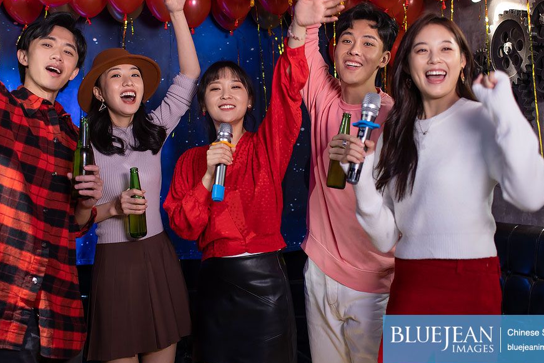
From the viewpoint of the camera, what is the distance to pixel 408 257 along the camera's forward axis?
1.72 meters

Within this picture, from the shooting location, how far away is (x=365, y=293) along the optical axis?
2.10 meters

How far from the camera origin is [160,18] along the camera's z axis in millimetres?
3757

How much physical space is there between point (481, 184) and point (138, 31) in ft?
10.8

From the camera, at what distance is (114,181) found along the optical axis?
2.34 m

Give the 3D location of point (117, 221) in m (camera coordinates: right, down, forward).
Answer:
(-0.59, 0.15, 2.33)

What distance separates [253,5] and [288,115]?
2.19 m

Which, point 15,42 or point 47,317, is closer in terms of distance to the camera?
point 47,317

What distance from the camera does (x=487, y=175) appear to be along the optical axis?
5.44 feet

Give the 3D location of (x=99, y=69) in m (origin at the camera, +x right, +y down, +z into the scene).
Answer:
(-0.68, -0.45, 2.39)

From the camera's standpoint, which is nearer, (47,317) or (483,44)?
(47,317)

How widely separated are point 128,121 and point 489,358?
159 cm

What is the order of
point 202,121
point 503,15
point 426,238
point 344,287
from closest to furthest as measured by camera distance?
point 426,238 → point 344,287 → point 503,15 → point 202,121

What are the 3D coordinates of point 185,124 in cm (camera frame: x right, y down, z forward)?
(-64, -42, 446)

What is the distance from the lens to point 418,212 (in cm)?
170

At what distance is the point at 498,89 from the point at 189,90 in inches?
60.0

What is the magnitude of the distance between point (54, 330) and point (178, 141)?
9.02 ft

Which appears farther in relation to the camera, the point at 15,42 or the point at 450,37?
the point at 15,42

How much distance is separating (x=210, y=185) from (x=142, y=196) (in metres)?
0.26

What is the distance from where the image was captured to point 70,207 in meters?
1.98

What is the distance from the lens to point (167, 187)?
4.47 metres

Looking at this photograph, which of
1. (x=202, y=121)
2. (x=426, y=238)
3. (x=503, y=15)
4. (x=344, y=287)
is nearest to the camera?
(x=426, y=238)

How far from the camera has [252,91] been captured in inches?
96.5
